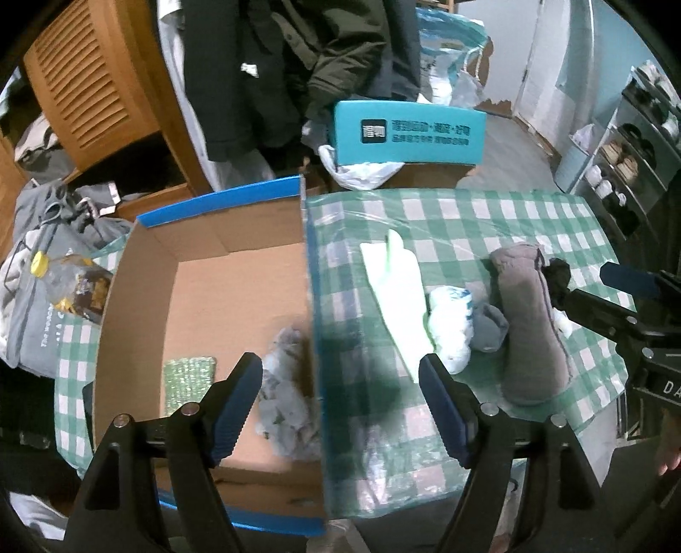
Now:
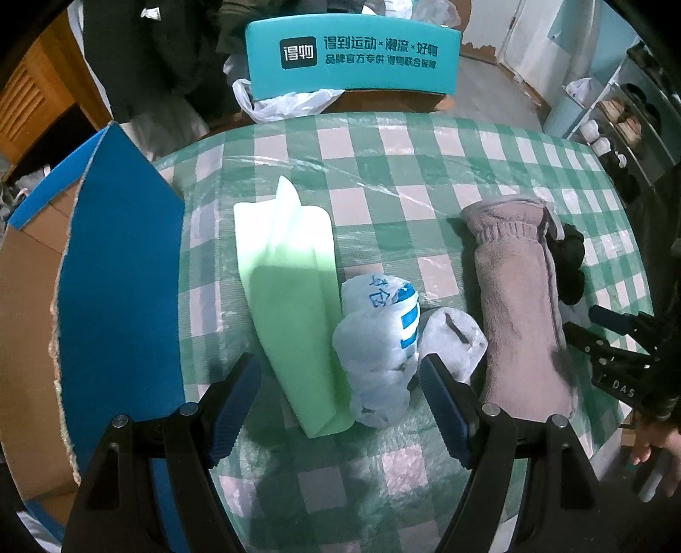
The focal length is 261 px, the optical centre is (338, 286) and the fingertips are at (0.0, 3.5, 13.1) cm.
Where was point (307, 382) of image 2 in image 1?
[413, 347]
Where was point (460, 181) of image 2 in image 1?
[488, 236]
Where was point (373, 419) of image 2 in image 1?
[453, 365]
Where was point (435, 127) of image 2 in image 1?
[472, 199]
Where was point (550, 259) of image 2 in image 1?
[544, 280]
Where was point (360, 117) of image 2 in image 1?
[426, 192]
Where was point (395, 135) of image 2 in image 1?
[448, 206]
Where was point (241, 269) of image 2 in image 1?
[370, 282]
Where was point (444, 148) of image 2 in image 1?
[478, 213]
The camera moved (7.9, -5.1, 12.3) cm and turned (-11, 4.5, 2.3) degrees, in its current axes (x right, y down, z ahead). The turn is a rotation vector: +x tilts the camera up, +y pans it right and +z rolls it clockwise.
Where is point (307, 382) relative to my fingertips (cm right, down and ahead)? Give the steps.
Match in image 1: (413, 347)
Lens distortion: small
Corrected for the turn = (413, 347) rotated by (11, -4.5, -2.3) degrees = (391, 293)
Parallax in y = 293 - 382 = -89 px
Pixels from centre = 293 - 286 = 7 px
Depth = (focal length * move down - pixels from centre * move ahead) / parallax = (261 * (-5.1) - 7 * 12.3) / (-89) = (-1331.1 - 86.1) / (-89) = -1417.2 / (-89) = 15.9 cm
Right of the camera: about -2.1 cm
Down from the camera: about 6.2 cm
From the fingertips = (right, down, depth) - fingertips = (-2.1, 6.2, 15.9) - (0.0, 3.5, 13.1) = (-2.1, 2.7, 2.8) cm
If I closed now, would that point be between the fingertips? no
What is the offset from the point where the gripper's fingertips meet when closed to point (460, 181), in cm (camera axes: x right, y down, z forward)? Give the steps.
Match in image 1: (488, 236)
Lens distortion: too large to triangulate
Depth by eye: about 22.0 cm
Right of the camera: about 11.9 cm
Down from the camera: about -10.2 cm
From the fingertips = (right, down, depth) - fingertips = (11.9, -10.2, 22.0) - (0.0, 3.5, 13.1) = (11.9, -13.7, 8.9) cm
If I closed now, would that point be between the fingertips? no
